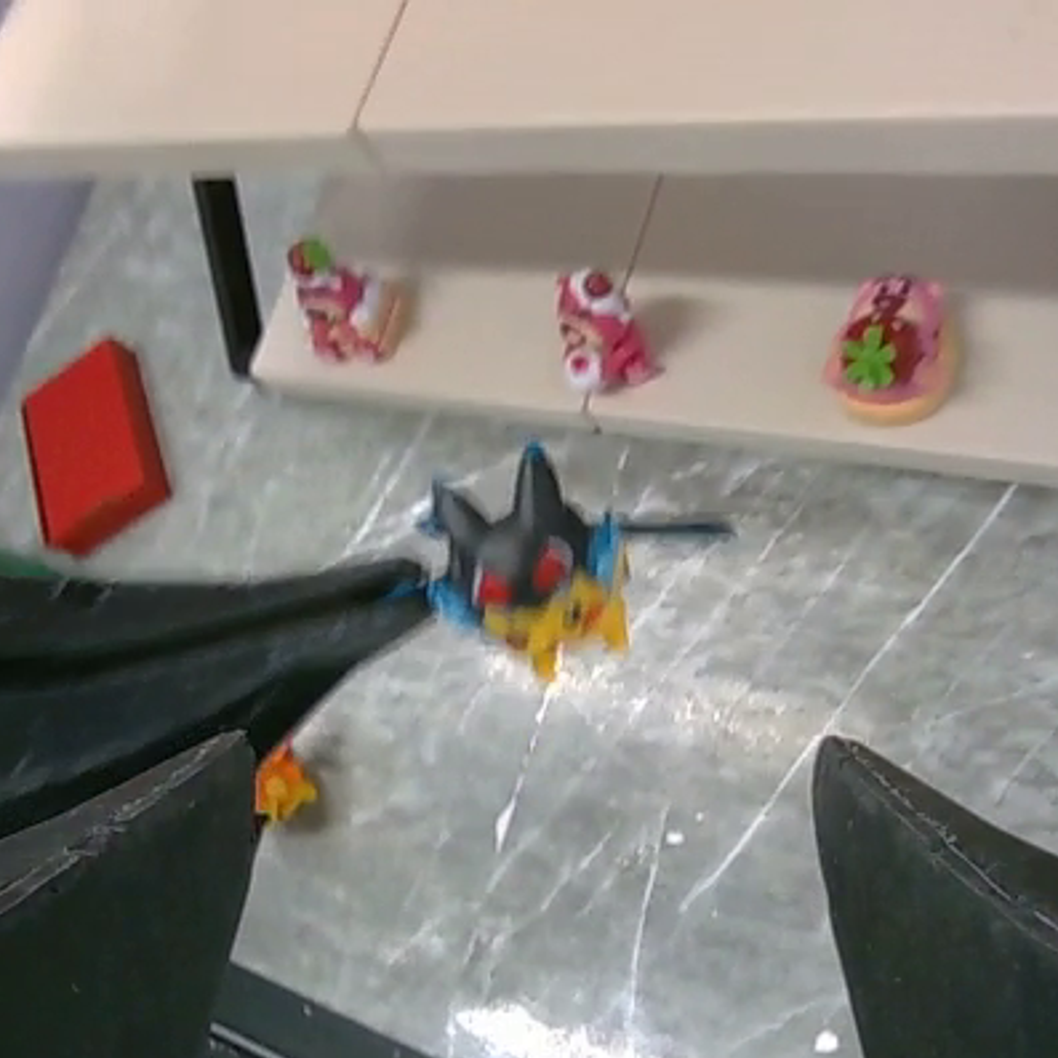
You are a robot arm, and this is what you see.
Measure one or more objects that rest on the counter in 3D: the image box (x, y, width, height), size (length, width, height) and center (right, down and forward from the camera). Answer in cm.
orange toy figurine: [823, 274, 136, 152]; [6.1, 4.3, 8.4]; [16.3, -7.1, 45.6] cm
orange toy figurine: [288, 237, 117, 125]; [4.3, 3.9, 9.6]; [-9.8, -11.8, 60.2] cm

